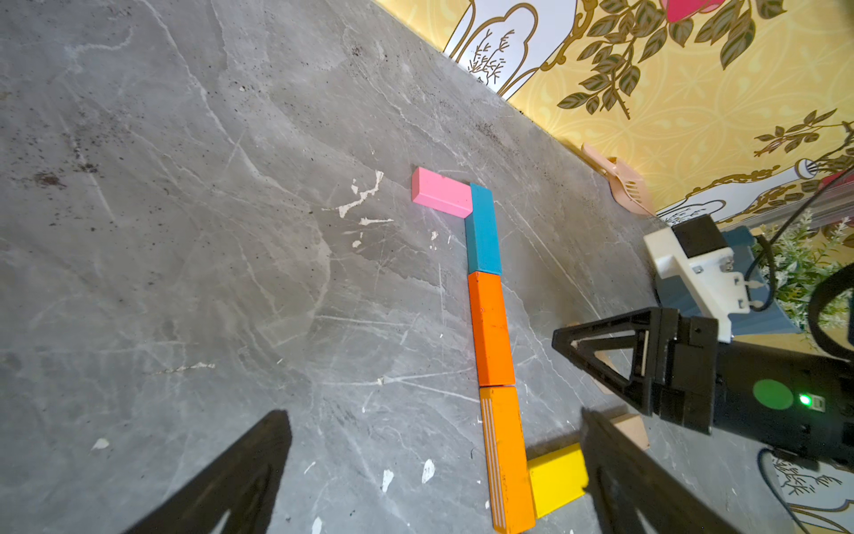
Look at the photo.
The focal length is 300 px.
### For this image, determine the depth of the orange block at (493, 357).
about 0.244 m

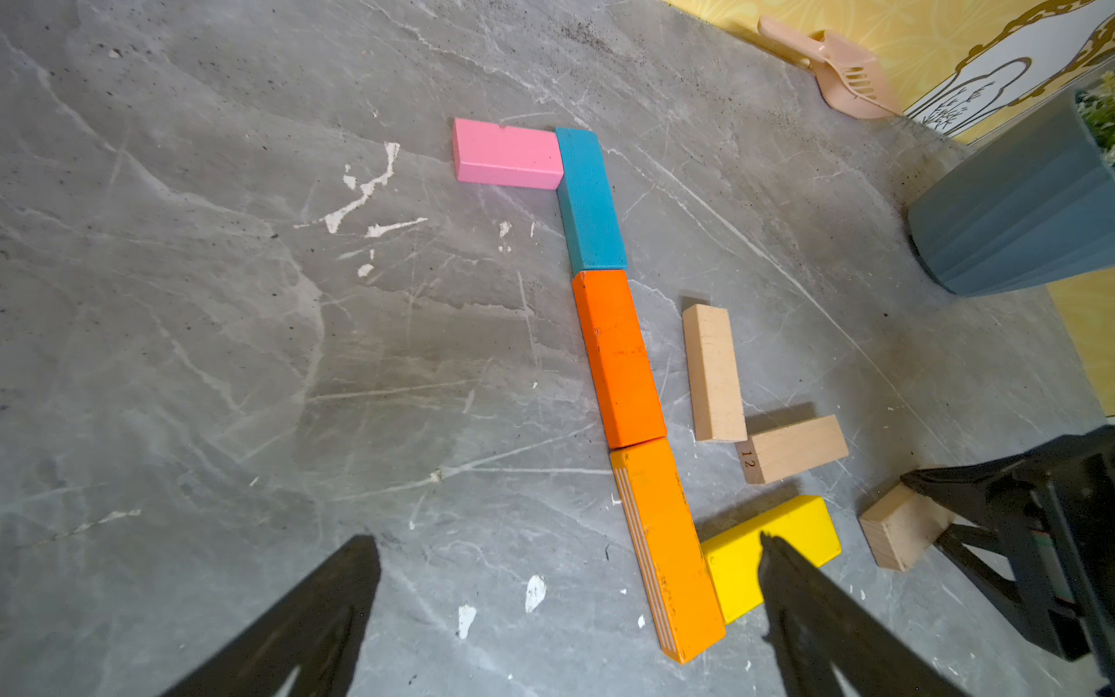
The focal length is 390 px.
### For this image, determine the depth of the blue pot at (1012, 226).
about 0.311 m

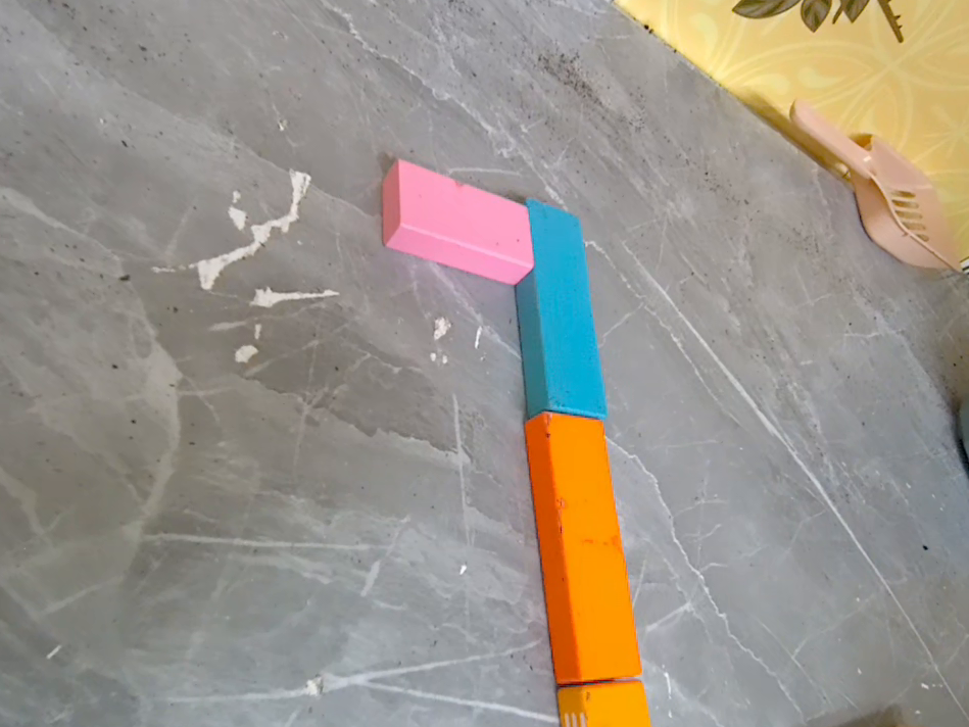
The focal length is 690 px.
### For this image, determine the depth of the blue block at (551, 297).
about 0.276 m

